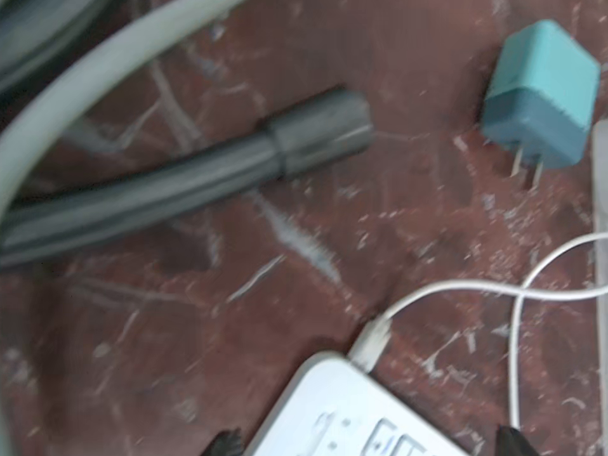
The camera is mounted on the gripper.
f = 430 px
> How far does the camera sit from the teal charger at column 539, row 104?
6.6 inches
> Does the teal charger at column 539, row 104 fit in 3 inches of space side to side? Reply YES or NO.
YES
